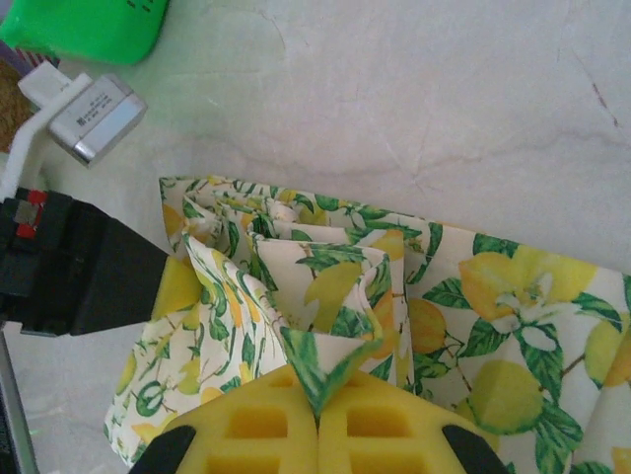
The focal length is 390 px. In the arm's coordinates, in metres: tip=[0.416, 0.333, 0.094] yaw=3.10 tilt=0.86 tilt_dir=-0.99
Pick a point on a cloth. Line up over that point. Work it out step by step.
Cloth: at (505, 331)
Where the gripper would land: (389, 366)
Error right in the image: about 0.032 m
Error up in the image: about 0.011 m
Image right, in the arm's axes = (cos(yaw), sin(yaw)) = (cos(3.10), sin(3.10)) = (-0.999, 0.042)
Image up, in the arm's axes = (-sin(yaw), cos(yaw)) = (-0.042, -0.999)
Move = error right * image right + error up * image up = 0.032 * (-0.999, 0.042) + 0.011 * (-0.042, -0.999) = (-0.032, -0.010) m
New position = tip + move = (0.416, 0.333) + (-0.032, -0.010) = (0.384, 0.323) m
Length of the move = sqrt((-0.032)^2 + (-0.010)^2) = 0.034 m
Lined up before moving (within 0.02 m)? 0.034 >= 0.02, so no
